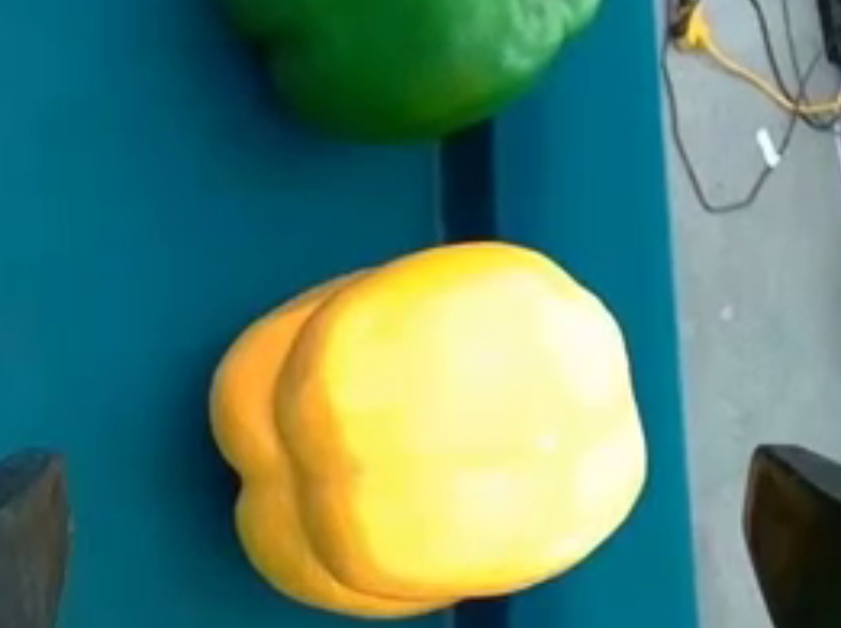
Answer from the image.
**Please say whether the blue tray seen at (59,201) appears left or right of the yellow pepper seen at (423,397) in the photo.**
left

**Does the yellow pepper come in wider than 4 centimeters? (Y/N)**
Y.

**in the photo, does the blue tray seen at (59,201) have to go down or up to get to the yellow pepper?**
down

